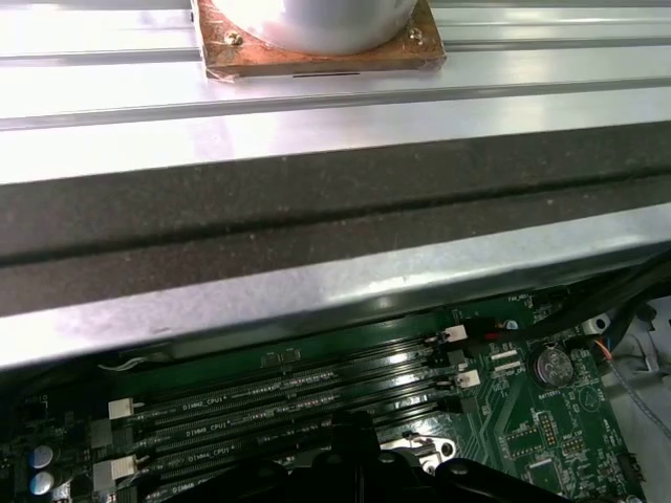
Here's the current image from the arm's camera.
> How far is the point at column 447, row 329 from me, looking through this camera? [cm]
19.0
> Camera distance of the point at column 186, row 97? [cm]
24.0
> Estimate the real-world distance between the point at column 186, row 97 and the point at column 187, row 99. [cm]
0.1
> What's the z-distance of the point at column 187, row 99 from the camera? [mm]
240
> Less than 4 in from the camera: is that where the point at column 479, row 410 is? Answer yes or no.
No
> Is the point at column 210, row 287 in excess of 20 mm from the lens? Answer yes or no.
Yes
